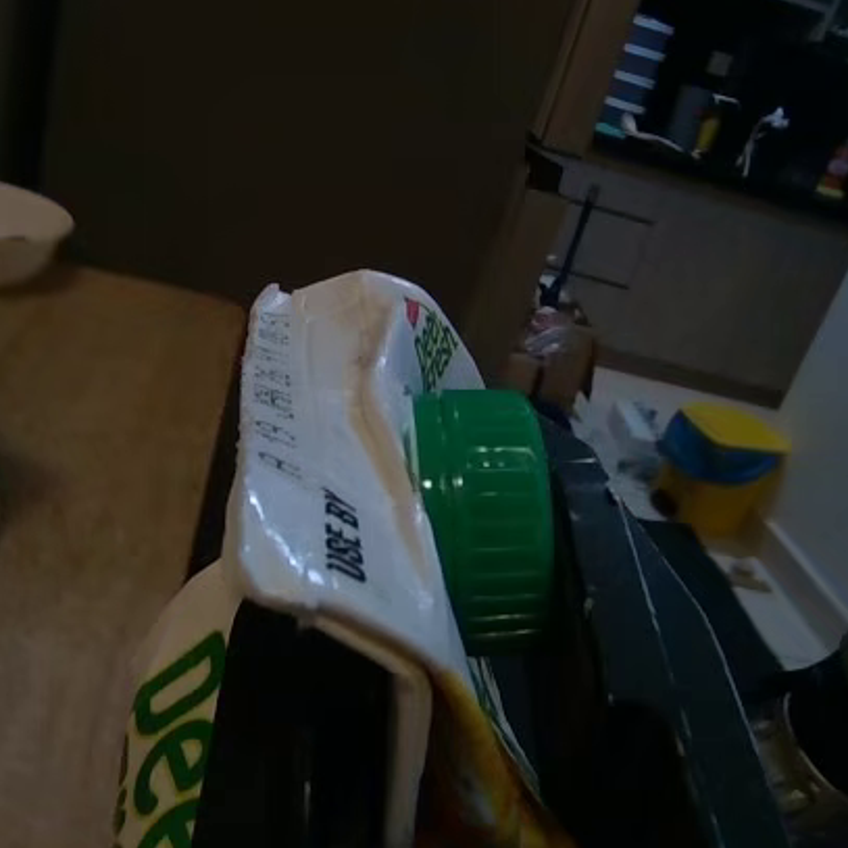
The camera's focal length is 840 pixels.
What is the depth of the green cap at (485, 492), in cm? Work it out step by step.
Physical size ≈ 2.5 cm
Edges: (474, 389), (503, 652)
Size in the image = sqrt((503 - 474)^2 + (652 - 389)^2) = 265 px
Distance from the camera = focal length * physical size / size in the image = 840 * 2.5 / 265 = 7.9 cm
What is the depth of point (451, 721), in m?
0.064
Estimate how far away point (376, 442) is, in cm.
7.6
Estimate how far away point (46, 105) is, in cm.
84.3
